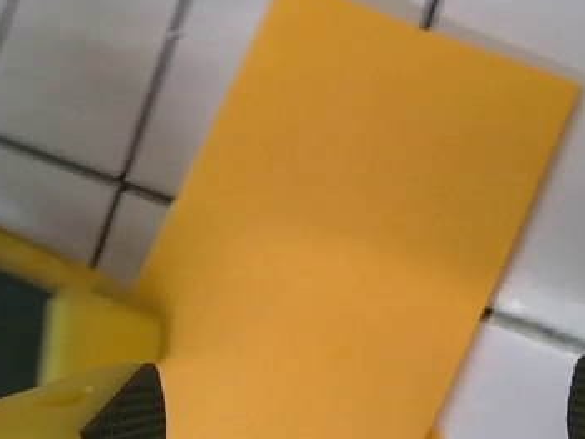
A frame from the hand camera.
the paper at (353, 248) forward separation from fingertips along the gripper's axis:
9.6 centimetres
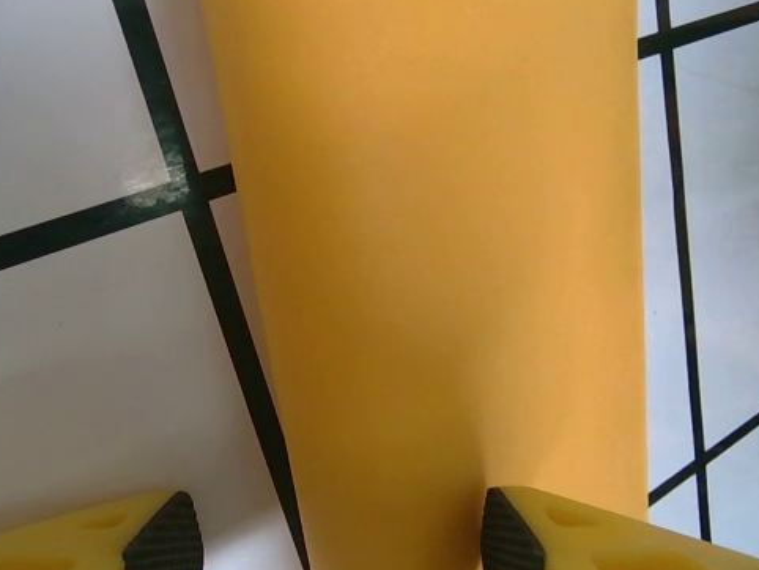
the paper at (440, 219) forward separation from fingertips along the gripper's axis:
1.9 centimetres
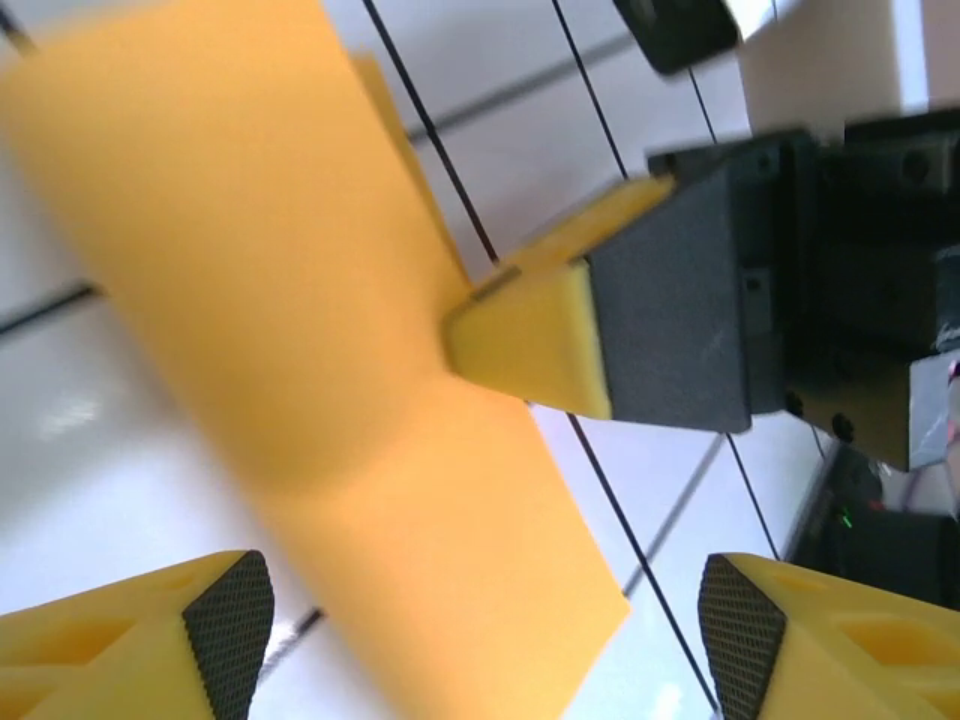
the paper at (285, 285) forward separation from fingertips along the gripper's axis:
5.0 centimetres
